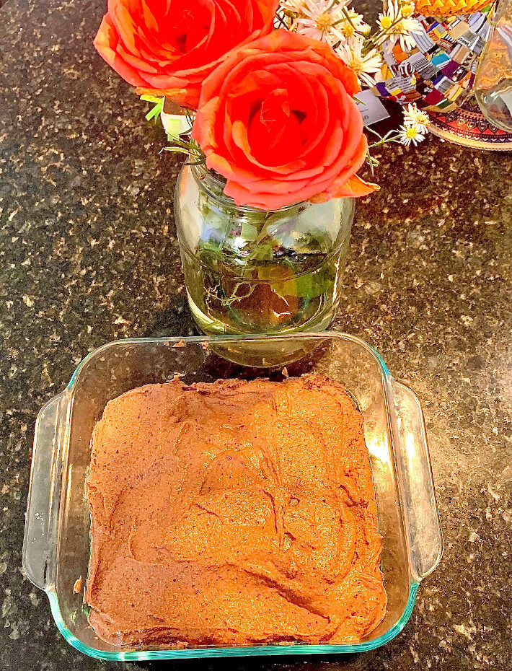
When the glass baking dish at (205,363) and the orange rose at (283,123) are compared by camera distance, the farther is the glass baking dish.
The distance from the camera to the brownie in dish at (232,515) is 64 centimeters.
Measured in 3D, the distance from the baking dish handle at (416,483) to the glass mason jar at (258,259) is 18 centimeters.
